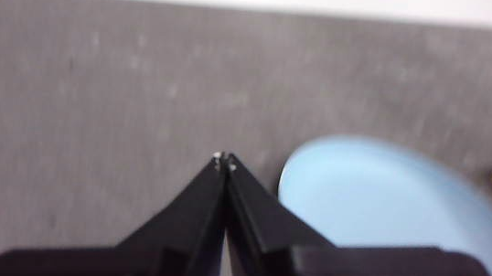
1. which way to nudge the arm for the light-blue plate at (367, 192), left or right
right
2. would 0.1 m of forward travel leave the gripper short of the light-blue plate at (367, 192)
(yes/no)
yes
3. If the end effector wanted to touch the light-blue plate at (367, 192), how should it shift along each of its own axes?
0.129 m right, 0.152 m down, 0.204 m forward
